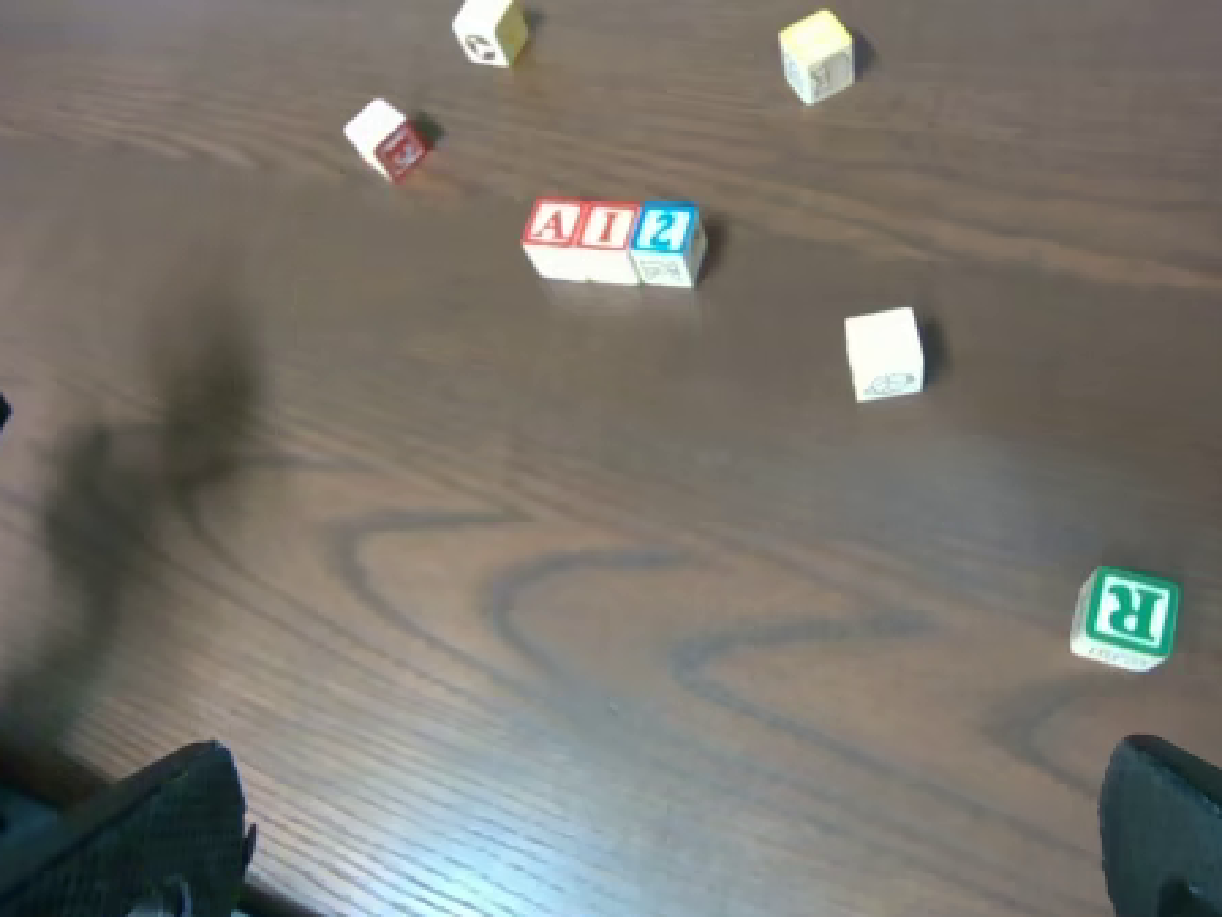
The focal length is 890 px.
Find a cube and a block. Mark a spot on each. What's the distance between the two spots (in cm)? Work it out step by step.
Cube: at (888, 365), depth ≈ 39.2 cm
Block: at (1130, 602), depth ≈ 33.2 cm
Offset across the image ≈ 12.4 cm
Depth offset = 39.2 - 33.2 = 6.0 cm
Straight-line distance = sqrt(offset across the image^2 + depth offset^2) = sqrt(12.4^2 + 6.0^2) = 13.8 cm
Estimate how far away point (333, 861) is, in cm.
39.9
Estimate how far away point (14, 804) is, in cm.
42.0
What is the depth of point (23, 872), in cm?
6.6
